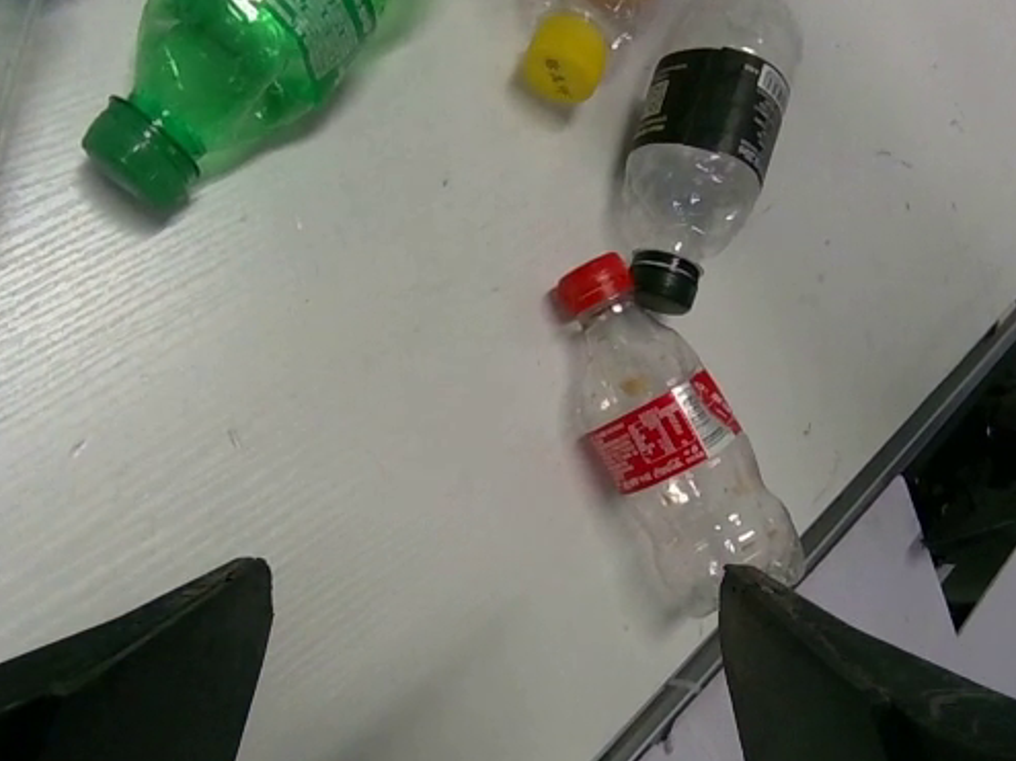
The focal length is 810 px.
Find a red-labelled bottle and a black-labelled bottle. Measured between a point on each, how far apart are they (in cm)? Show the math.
Red-labelled bottle: pixel (666, 437), depth ≈ 31.9 cm
Black-labelled bottle: pixel (721, 89), depth ≈ 32.7 cm
Offset in the image plane ≈ 14.6 cm
Depth offset = 32.7 − 31.9 = 0.8 cm
Distance = √(offset in the image plane² + depth offset²) = √(14.6² + 0.8²) = 14.6 cm
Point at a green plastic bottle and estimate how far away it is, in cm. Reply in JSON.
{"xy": [237, 64], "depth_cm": 24.2}
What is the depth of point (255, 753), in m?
0.28
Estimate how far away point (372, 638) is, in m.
0.31
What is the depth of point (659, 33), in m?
0.39
